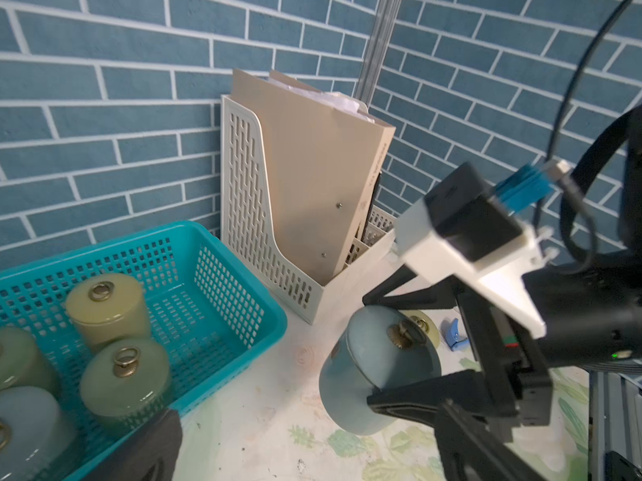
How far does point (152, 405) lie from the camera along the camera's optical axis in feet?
0.86

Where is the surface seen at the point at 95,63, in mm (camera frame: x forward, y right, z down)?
(322, -271, -199)

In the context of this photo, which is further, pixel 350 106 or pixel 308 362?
pixel 308 362

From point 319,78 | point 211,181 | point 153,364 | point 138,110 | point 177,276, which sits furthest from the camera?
point 319,78

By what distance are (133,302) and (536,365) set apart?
0.40 meters

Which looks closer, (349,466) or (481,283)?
(481,283)

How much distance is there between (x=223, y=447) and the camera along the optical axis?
1.014 feet

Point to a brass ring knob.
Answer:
(403, 333)

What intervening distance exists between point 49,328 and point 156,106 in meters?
0.32

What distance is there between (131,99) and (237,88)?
143 millimetres

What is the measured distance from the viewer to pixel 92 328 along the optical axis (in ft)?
0.98

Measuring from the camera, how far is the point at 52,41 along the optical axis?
0.29 metres

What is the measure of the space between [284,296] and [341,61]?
1.657 ft

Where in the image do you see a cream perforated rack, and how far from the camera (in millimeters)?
[248, 199], 464 millimeters

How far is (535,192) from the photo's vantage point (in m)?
0.12

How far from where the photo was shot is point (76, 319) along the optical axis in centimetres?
29.2

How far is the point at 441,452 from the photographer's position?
3.38 inches

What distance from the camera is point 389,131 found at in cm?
33.5

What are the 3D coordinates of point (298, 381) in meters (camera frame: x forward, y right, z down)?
(0.394, -0.035, 0.200)
